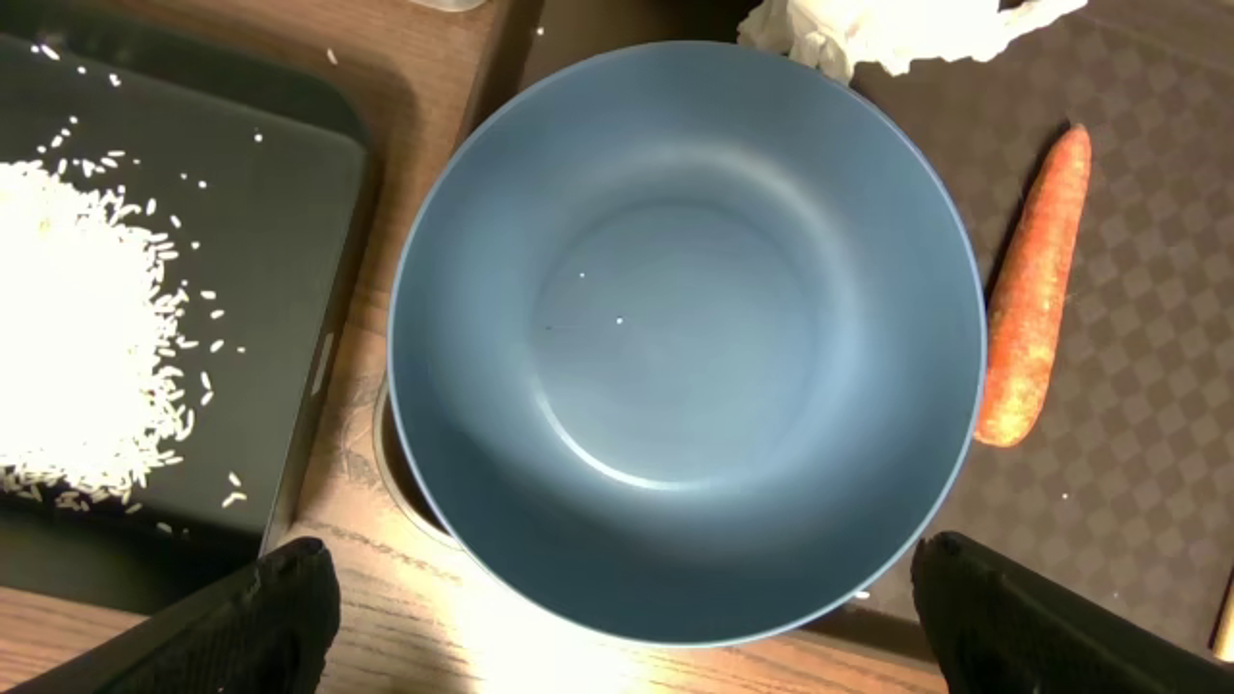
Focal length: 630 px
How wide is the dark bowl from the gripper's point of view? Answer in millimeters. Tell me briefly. Around 196 mm, I'd say.
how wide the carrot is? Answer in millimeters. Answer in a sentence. It's about 24 mm across.
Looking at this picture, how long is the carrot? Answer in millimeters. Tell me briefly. Around 128 mm long.
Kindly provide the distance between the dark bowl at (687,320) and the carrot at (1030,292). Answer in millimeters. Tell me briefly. Looks like 135 mm.
